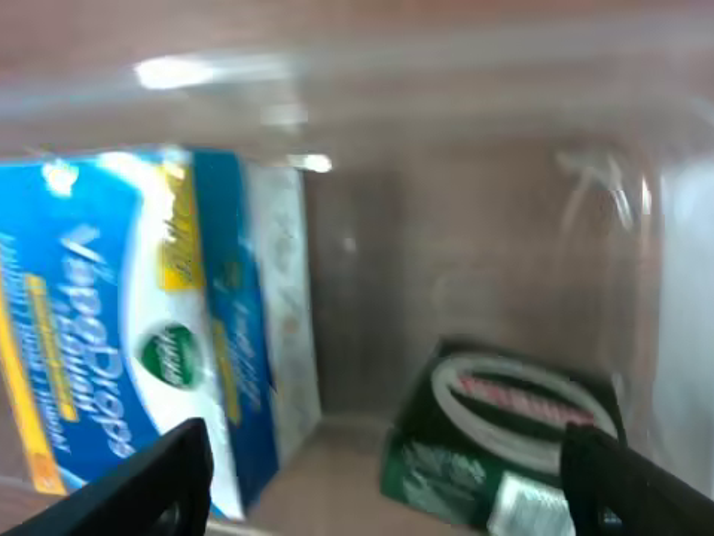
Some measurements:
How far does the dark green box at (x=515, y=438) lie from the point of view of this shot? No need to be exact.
13 centimetres.
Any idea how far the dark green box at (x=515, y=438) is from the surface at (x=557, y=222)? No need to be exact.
About 8 centimetres.
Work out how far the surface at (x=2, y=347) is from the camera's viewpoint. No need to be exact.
I'd say 17 centimetres.
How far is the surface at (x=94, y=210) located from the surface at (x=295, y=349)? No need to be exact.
Roughly 8 centimetres in a straight line.
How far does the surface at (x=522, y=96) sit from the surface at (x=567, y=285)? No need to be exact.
Somewhere around 7 centimetres.
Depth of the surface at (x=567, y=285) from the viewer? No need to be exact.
It's roughly 17 centimetres from the lens.
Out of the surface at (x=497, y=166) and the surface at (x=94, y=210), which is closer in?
That would be the surface at (x=94, y=210).
